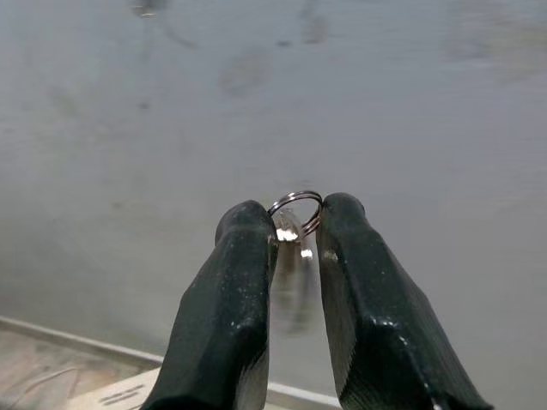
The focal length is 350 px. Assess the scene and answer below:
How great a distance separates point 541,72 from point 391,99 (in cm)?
13.2

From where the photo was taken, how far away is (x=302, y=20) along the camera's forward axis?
36.3 cm

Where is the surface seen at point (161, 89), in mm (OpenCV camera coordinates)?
(-159, -163, 485)

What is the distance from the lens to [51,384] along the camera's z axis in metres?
1.079

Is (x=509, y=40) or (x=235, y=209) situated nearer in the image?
(x=235, y=209)

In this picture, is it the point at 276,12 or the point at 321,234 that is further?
the point at 276,12

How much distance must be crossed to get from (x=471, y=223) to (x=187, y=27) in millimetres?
422

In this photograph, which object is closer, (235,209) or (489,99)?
(235,209)

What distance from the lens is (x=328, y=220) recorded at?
89mm

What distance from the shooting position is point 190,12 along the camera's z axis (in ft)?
1.326

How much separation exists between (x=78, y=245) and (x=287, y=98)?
72.5 cm

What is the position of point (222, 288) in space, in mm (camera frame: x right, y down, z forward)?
(-9, 15, 62)

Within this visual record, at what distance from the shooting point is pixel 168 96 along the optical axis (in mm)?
487

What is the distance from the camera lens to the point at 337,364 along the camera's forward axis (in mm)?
73

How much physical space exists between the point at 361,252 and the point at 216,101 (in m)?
0.429

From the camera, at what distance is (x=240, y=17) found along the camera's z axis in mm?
386

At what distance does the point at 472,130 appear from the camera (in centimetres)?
36.6
